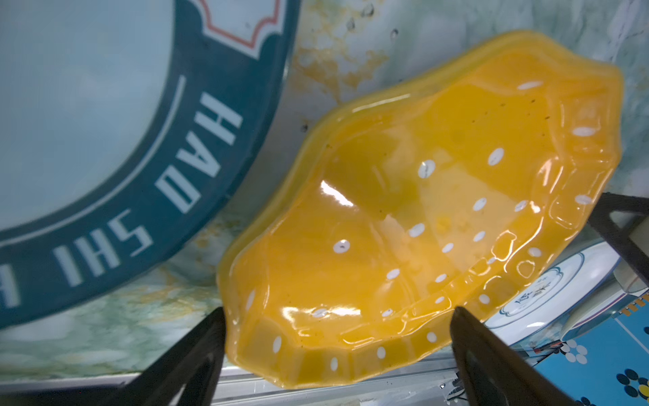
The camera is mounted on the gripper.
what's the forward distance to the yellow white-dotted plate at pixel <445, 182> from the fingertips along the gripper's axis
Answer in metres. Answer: About 0.03 metres
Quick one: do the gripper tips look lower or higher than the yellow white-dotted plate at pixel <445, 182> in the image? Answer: Lower
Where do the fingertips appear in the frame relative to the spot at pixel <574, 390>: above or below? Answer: Above
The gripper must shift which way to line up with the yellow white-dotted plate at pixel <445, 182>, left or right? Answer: Right
